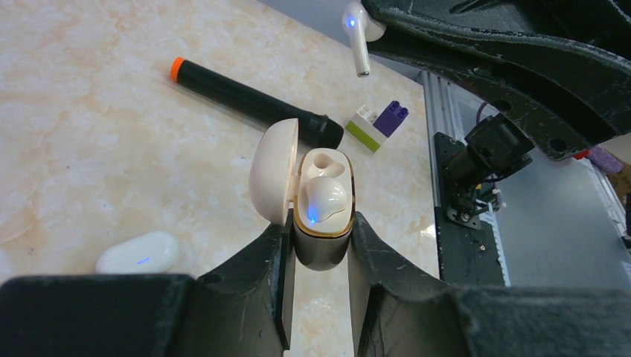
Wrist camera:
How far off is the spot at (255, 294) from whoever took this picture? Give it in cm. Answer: 6.3 cm
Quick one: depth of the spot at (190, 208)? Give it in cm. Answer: 34.9 cm
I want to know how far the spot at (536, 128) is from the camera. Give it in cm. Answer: 15.1 cm
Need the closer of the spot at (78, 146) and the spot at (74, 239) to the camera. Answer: the spot at (74, 239)
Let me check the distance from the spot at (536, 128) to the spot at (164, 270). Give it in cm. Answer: 30.5 cm
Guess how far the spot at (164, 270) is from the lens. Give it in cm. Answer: 29.5 cm
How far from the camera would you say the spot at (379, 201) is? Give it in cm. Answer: 47.2 cm
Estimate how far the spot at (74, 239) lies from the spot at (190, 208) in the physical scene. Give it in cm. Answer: 10.5 cm
